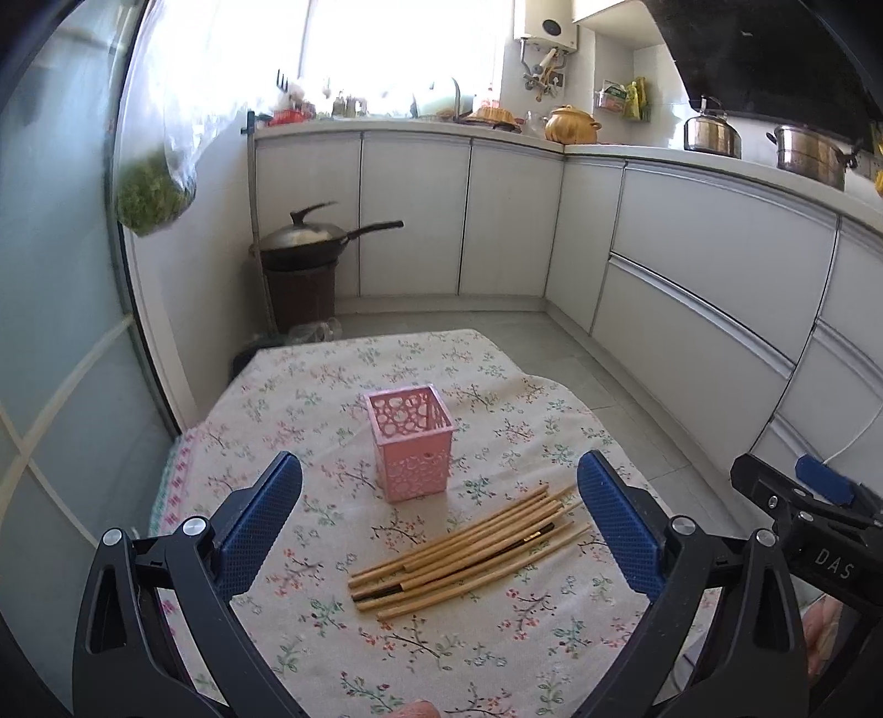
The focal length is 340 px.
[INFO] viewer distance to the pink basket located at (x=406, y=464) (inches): 12.5
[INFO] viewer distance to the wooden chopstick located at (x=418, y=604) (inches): 9.5
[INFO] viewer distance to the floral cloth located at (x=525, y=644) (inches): 8.2
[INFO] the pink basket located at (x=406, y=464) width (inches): 2.8
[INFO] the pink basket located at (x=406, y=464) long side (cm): 11.8
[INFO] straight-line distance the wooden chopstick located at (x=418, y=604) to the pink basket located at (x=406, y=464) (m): 0.136
